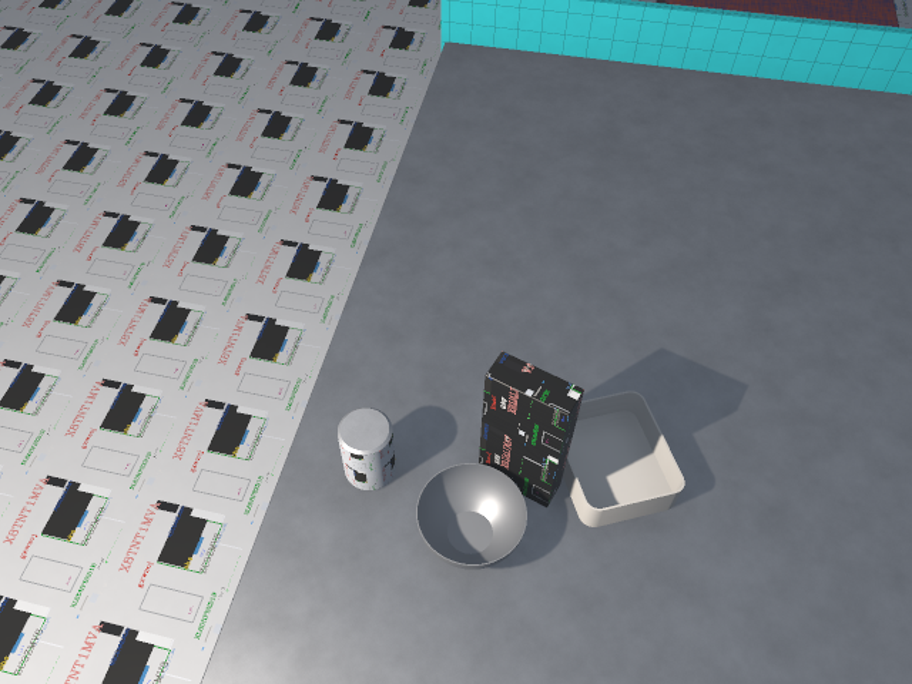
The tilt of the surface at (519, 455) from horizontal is 90 degrees.
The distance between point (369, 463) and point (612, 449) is 0.358 m.
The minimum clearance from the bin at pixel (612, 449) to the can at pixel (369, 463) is 0.227 m.
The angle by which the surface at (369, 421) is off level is 0 degrees.
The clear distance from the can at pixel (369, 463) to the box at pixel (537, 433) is 0.118 m.
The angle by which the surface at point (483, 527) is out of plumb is 89 degrees.
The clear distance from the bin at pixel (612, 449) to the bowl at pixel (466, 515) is 0.080 m.
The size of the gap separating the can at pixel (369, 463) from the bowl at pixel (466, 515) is 0.063 m.
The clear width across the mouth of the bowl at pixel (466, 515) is 0.141 m.
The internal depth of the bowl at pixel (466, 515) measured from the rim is 0.062 m.
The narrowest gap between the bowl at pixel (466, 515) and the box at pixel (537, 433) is 0.015 m.
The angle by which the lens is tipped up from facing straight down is 37 degrees.
